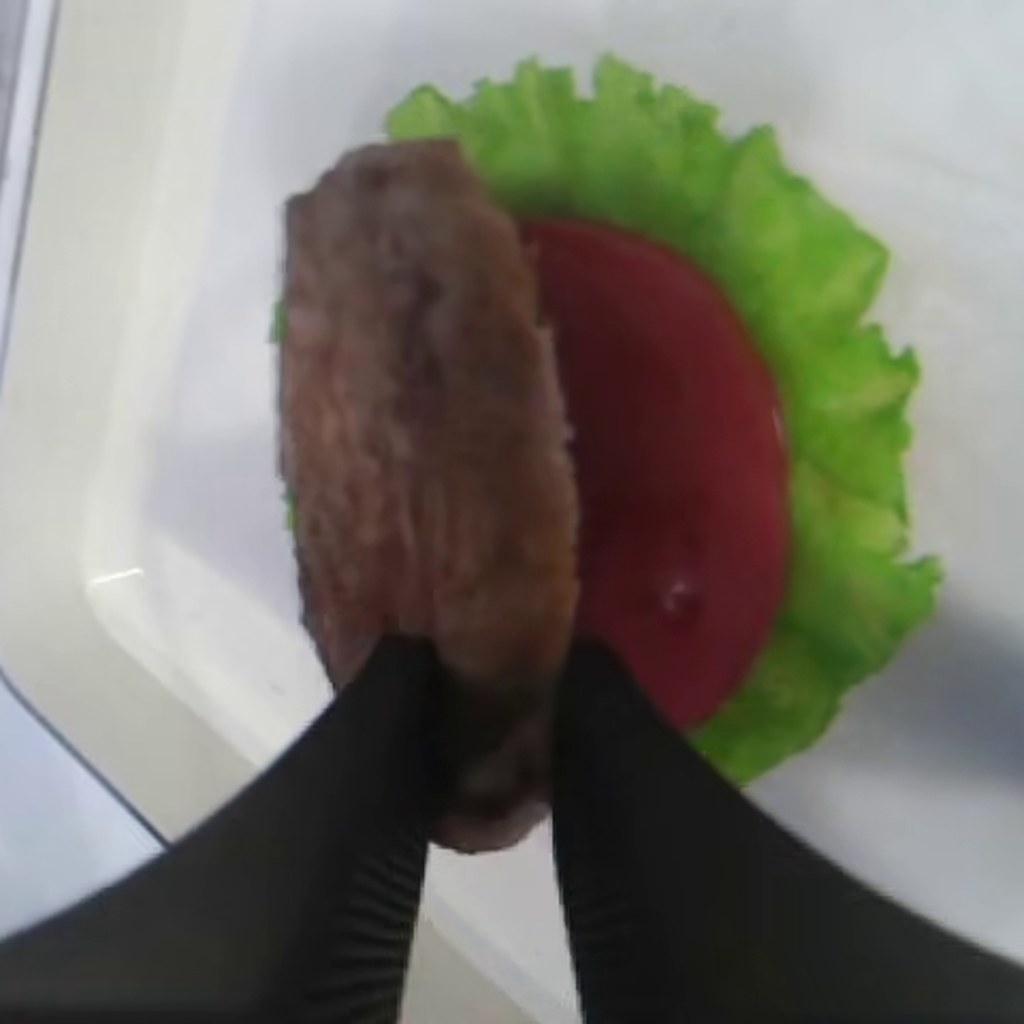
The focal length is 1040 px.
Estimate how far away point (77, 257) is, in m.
0.22
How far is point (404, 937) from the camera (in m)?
0.10
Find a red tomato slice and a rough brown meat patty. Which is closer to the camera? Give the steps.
Red tomato slice: pixel (660, 470), depth ~ 14.0 cm
Rough brown meat patty: pixel (427, 470), depth ~ 10.6 cm
Depths: 10.6 < 14.0
Closer to the camera: rough brown meat patty
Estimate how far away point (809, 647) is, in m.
0.14
